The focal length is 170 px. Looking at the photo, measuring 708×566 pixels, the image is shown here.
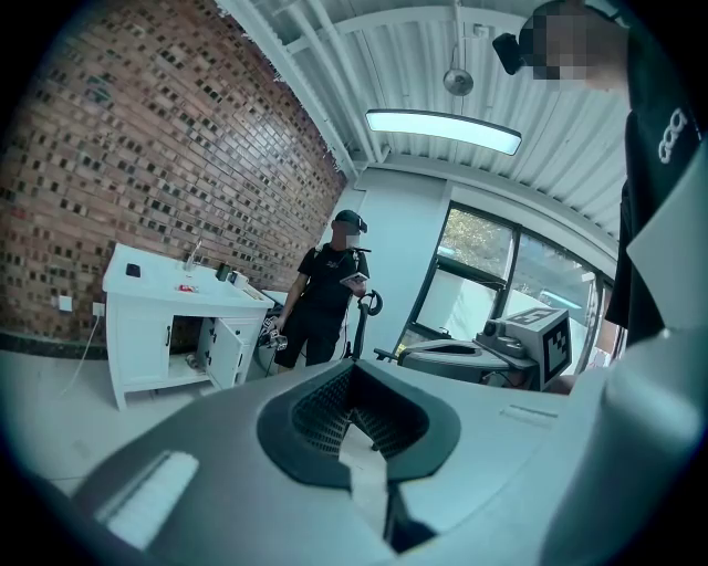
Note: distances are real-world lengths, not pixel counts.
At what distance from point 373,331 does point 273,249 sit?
51.93 inches

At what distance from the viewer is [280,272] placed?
176.5 cm

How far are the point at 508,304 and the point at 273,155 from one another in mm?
2836

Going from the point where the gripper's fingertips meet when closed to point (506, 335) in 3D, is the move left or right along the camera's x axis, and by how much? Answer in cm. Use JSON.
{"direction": "right", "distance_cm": 17.1}

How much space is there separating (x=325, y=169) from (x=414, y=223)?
1209mm

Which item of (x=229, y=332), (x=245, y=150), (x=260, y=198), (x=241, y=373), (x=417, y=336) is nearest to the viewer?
(x=229, y=332)

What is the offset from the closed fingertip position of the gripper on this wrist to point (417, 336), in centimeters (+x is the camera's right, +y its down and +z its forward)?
(73.0, 61.2, 169.8)

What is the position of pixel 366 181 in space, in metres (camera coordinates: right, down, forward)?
(0.177, -1.333, 2.090)

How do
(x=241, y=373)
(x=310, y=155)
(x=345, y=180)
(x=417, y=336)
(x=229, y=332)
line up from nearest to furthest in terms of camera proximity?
1. (x=229, y=332)
2. (x=241, y=373)
3. (x=310, y=155)
4. (x=417, y=336)
5. (x=345, y=180)

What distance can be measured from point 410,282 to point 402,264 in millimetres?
211

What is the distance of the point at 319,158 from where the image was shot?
1.588 meters

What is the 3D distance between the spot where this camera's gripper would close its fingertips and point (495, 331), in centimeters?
16.8

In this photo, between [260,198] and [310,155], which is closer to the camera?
[260,198]

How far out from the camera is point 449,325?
68.87 inches

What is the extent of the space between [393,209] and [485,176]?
120.3 centimetres

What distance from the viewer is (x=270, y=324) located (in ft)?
3.511

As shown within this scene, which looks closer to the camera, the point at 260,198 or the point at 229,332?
the point at 229,332

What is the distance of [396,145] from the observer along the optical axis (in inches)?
69.12

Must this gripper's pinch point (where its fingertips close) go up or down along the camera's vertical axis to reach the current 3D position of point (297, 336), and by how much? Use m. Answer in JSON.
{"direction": "down", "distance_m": 0.354}

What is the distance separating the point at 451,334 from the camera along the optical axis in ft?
5.654

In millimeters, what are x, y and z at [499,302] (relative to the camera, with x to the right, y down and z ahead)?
(1670, 266, 1553)

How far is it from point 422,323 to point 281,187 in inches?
81.29

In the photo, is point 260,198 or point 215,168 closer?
point 215,168

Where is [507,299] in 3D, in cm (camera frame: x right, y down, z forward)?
(176.5, 22.9, 152.0)

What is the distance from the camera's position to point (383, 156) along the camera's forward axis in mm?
1794

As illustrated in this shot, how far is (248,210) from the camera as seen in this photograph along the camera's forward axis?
118.3cm

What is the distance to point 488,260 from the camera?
1.726 m
